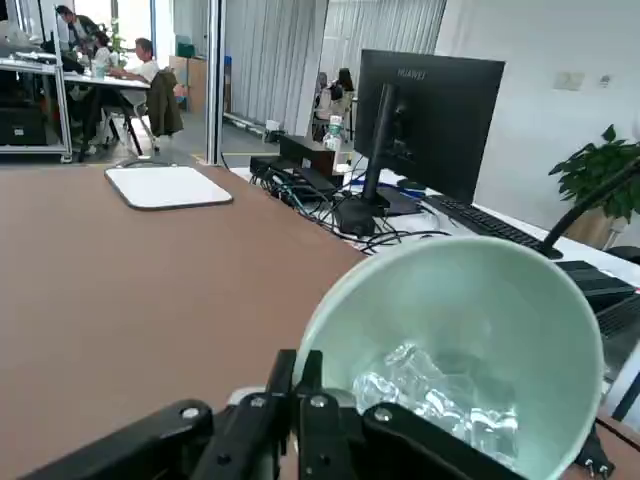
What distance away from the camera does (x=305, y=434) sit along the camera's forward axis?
8.9 centimetres

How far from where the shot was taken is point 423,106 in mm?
965

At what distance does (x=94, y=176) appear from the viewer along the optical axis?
100.0 cm

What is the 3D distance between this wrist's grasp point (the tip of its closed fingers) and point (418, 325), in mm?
72

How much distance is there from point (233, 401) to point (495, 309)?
133 mm

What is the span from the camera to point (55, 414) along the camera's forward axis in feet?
1.182

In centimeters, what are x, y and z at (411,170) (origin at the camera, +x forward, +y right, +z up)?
(103.2, 23.9, 20.0)

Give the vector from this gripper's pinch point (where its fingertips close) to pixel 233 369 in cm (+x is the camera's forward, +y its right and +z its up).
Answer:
(29.2, -9.4, -9.3)

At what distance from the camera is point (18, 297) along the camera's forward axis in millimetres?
507

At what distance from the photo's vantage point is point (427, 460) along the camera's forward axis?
0.086 m

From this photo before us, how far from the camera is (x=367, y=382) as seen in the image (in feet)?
0.650

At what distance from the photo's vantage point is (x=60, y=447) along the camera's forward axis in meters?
0.332

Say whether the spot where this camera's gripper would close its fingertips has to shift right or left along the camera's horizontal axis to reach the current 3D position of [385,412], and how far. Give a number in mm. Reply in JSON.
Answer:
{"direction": "right", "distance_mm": 25}

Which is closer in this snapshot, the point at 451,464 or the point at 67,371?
the point at 451,464

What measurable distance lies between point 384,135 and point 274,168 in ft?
1.094

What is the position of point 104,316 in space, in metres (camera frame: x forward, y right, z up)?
(0.499, -0.281, -0.092)

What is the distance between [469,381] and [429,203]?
3.403 feet

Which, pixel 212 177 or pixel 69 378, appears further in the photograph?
pixel 212 177

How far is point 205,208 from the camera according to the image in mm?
907

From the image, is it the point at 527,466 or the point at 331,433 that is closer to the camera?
the point at 331,433

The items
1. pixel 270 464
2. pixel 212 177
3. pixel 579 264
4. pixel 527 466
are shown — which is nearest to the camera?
pixel 270 464

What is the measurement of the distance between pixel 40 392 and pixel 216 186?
73.7 cm

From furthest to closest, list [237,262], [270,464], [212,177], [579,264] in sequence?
1. [212,177]
2. [579,264]
3. [237,262]
4. [270,464]

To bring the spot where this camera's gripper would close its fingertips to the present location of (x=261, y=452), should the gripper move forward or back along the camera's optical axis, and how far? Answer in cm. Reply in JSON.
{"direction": "back", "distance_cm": 6.5}

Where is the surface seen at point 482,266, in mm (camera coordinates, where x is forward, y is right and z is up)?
(178, 74, -10)

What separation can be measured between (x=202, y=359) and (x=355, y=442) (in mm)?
411

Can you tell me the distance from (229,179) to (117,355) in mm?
782
